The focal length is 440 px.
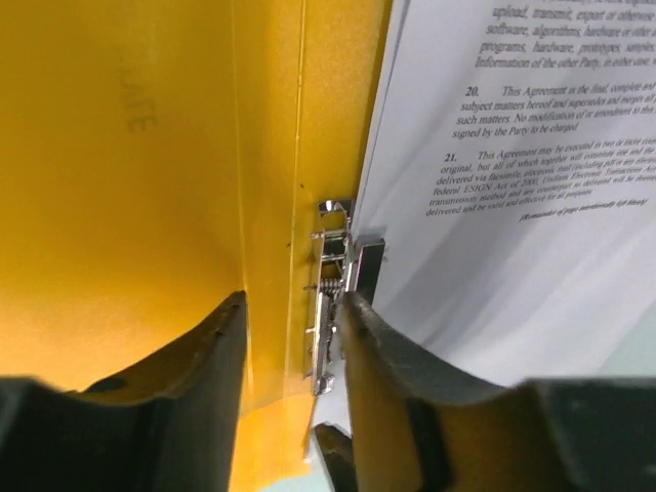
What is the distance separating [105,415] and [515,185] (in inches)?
6.04

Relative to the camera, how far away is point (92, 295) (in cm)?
12.0

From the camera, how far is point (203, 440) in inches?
3.06

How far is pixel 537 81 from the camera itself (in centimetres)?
13.7

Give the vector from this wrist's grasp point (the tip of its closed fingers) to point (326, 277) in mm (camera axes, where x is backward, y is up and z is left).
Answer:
(0, 9, -11)

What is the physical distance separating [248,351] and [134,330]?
0.04m

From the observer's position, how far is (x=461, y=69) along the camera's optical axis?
0.12m

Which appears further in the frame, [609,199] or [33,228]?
[609,199]

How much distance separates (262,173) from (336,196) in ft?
0.08

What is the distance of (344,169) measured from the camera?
125 mm

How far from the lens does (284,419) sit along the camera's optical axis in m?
0.20

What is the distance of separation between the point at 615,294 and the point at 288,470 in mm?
212

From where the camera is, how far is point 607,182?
0.19 meters

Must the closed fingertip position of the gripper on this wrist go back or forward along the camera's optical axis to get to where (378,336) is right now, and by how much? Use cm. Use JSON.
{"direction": "back", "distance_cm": 4.8}

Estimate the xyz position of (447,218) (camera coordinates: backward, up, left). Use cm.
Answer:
(-15.7, 0.9, -4.1)

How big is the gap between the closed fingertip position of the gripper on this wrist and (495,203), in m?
0.08

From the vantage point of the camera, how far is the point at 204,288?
135 millimetres

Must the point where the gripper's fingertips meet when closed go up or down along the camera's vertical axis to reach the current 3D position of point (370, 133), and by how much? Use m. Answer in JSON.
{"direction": "up", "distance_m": 0.050}

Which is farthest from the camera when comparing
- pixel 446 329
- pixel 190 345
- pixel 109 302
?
pixel 446 329

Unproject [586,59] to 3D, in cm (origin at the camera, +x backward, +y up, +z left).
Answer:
(-13.9, 5.7, -7.9)

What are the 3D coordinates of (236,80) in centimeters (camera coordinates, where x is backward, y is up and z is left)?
(-9.9, 3.8, 2.1)

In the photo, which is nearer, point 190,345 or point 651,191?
point 190,345

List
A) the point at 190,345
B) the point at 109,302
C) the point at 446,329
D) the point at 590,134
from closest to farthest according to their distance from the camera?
the point at 190,345, the point at 109,302, the point at 590,134, the point at 446,329

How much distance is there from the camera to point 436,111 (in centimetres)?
12.5

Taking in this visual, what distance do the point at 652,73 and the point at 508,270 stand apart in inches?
3.46

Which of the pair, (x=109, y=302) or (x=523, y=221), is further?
(x=523, y=221)
